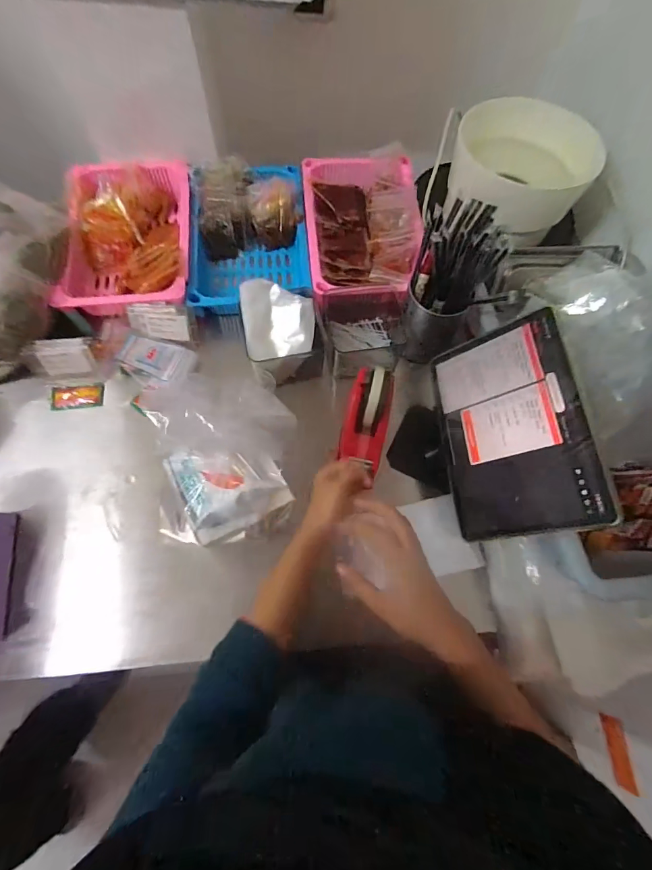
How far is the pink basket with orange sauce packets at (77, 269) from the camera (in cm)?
64.9
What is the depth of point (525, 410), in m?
0.46
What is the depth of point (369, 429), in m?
0.50
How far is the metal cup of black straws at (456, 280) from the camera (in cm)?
55.0
